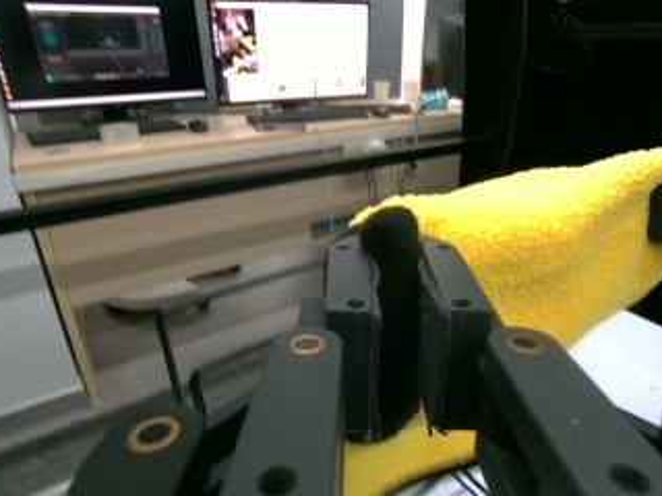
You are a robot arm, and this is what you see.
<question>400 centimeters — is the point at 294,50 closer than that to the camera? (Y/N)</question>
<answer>Y</answer>
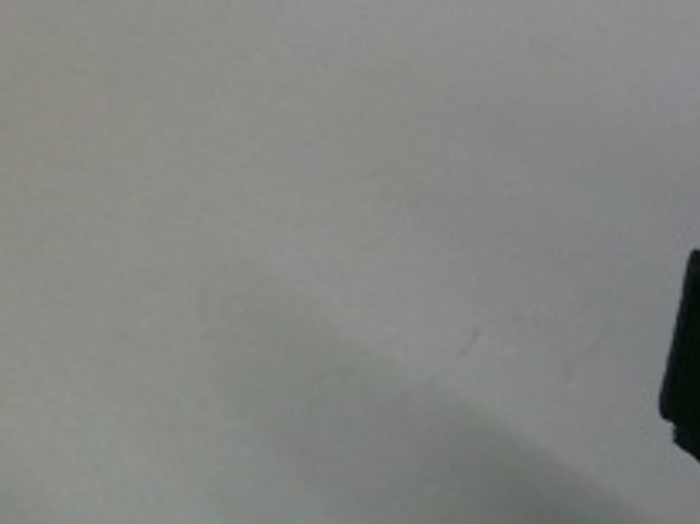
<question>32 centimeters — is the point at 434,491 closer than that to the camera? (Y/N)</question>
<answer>Y</answer>
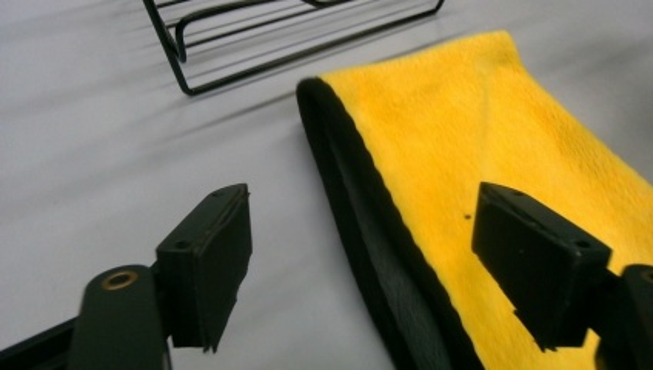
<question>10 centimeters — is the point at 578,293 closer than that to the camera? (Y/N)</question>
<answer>Y</answer>
